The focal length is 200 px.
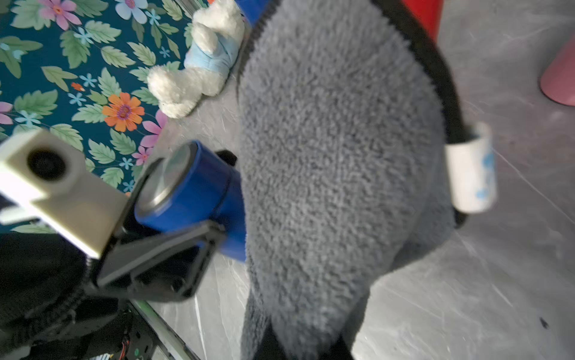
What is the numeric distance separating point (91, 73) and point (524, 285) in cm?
88.1

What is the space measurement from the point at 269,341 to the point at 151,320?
1.576ft

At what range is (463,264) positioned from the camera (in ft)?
0.74

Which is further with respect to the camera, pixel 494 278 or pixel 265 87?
pixel 494 278

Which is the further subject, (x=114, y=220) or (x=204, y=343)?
(x=204, y=343)

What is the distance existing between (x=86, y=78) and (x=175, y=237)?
659 millimetres

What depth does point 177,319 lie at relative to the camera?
14.54 inches

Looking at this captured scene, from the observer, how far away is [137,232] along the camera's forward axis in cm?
14.0

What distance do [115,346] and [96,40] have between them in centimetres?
64.3

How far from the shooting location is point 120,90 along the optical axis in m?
0.56

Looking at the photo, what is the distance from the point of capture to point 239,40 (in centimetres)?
49.5

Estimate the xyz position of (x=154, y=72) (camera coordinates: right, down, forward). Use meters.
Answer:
(-0.275, -0.186, 0.390)

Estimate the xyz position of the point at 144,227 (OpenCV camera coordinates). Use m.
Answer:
(-0.108, 0.035, 0.143)

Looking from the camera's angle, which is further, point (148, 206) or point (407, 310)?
point (407, 310)

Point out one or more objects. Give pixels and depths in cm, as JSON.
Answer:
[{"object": "thermos", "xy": [192, 192], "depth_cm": 12.1}, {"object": "grey fluffy cloth", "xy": [336, 162], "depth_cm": 4.7}]

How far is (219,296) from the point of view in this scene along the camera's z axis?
0.35 meters

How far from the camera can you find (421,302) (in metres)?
0.23

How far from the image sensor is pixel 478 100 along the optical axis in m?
0.27
